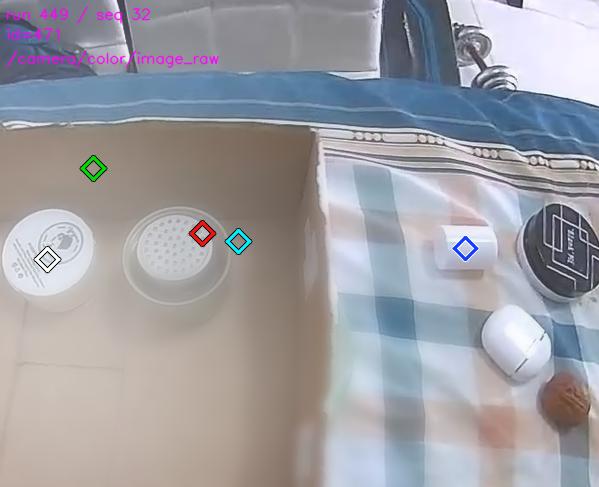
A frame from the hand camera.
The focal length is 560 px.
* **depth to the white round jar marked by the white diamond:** 36.4 centimeters.
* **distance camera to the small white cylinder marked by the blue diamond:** 41.7 centimeters.
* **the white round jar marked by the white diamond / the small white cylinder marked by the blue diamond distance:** 30.6 centimeters.
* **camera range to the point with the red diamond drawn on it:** 35.7 centimeters.
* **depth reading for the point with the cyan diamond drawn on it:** 42.4 centimeters.
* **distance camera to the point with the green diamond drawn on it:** 37.0 centimeters.
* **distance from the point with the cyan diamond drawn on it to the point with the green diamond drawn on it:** 12.0 centimeters.
